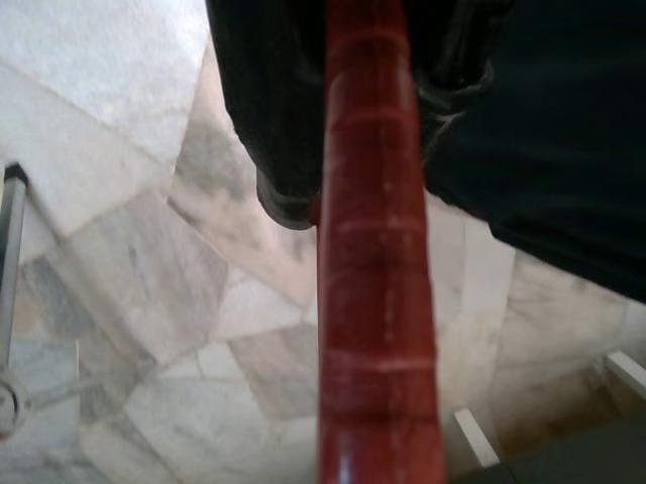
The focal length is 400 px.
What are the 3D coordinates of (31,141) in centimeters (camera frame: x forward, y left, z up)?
(63.1, 46.3, 16.9)

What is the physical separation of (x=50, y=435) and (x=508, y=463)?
0.95 m

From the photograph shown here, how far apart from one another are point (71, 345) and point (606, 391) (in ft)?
4.19

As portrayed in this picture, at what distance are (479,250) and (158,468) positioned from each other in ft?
2.87

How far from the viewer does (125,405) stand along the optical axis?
2.802ft

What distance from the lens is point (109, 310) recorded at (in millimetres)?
767

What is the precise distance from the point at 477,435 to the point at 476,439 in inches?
0.44

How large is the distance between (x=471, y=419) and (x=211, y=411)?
0.60 meters

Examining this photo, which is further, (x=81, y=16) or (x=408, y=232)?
(x=81, y=16)

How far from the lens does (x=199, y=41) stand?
60.9 centimetres

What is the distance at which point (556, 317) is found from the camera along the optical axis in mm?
928

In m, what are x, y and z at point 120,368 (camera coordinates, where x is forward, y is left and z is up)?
(0.818, 0.417, -0.247)

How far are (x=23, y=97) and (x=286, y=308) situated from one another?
1.826 feet

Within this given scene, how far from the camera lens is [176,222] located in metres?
0.71

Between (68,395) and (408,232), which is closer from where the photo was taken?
(408,232)

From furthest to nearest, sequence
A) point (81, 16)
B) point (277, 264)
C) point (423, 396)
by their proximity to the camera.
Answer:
point (277, 264), point (81, 16), point (423, 396)

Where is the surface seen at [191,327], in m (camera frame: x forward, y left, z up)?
(0.802, 0.266, -0.158)

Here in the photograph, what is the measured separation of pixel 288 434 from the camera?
0.94 metres

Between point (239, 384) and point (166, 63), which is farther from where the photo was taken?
point (239, 384)

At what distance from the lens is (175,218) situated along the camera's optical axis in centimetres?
71.1

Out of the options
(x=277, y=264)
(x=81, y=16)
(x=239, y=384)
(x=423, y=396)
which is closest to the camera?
(x=423, y=396)

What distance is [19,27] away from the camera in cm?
57.4

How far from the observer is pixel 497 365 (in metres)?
0.95
